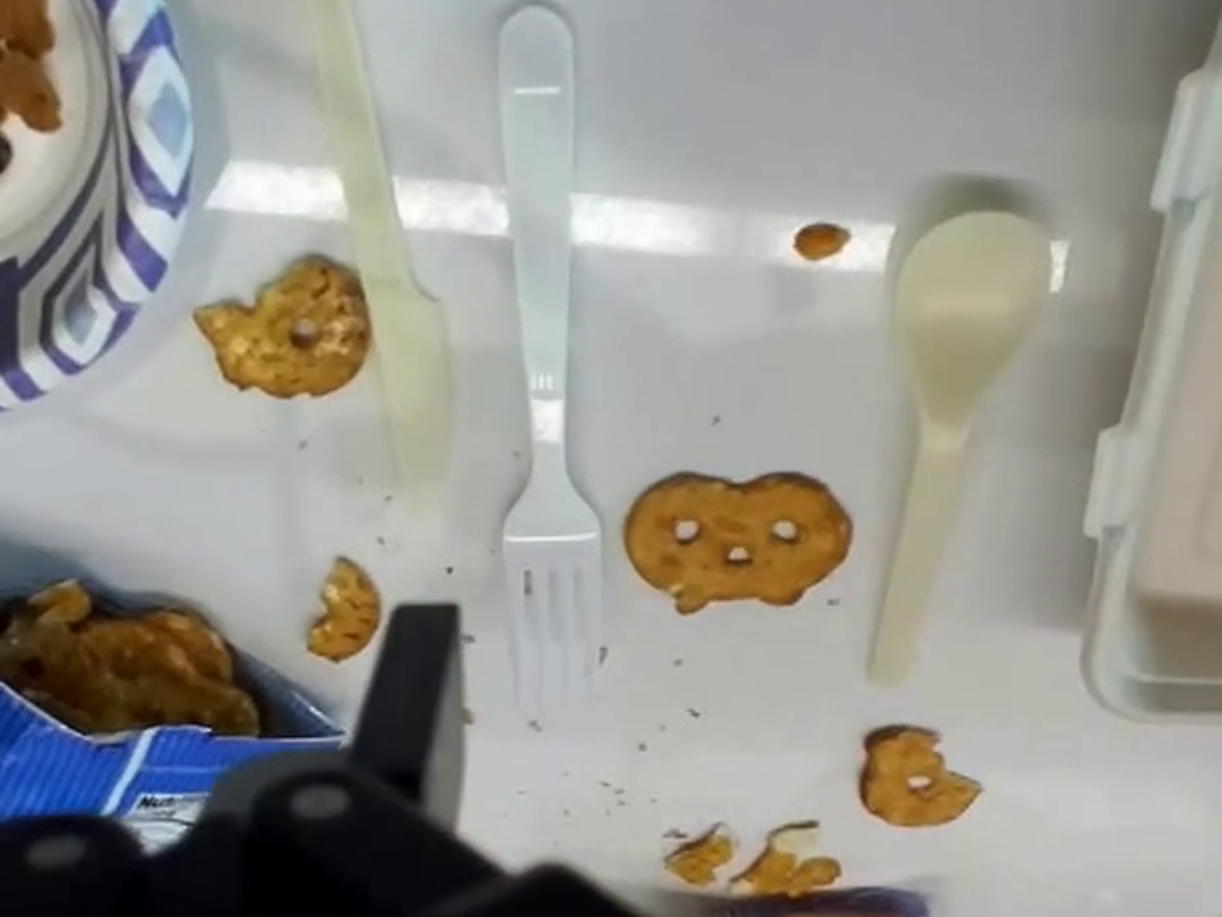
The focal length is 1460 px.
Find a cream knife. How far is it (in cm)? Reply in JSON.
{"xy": [383, 234], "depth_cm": 35.0}
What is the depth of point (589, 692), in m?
0.425
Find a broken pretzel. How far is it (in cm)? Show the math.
Location: (917, 776)
Edge pixels: (858, 776), (967, 776)
Size in pixels = 967 − 858 = 109 px
True size ≈ 3.3 cm
Depth = focal length × true size / size in pixels = 1460 × 3.3 / 109 = 44.2 cm
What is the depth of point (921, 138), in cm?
34.2
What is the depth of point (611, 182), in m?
0.347
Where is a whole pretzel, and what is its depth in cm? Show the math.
Location: (740, 539)
Edge pixels: (622, 544), (850, 544)
Size in pixels = 850 − 622 = 228 px
True size ≈ 6.2 cm
Depth = focal length × true size / size in pixels = 1460 × 6.2 / 228 = 39.7 cm
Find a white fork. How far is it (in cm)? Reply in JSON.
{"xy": [539, 353], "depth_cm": 36.4}
